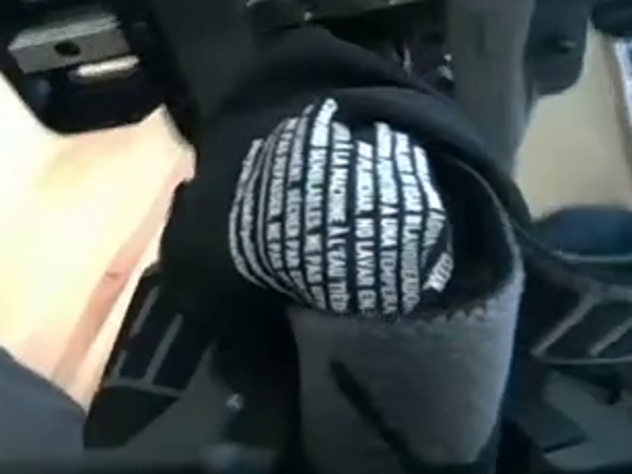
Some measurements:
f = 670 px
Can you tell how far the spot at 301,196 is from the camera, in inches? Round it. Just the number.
3
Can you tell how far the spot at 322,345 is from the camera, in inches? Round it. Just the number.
3
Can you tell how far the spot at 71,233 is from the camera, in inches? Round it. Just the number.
16
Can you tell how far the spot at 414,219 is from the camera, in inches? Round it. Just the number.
3
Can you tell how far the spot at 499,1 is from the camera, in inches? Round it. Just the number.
5
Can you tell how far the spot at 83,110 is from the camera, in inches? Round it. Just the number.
6
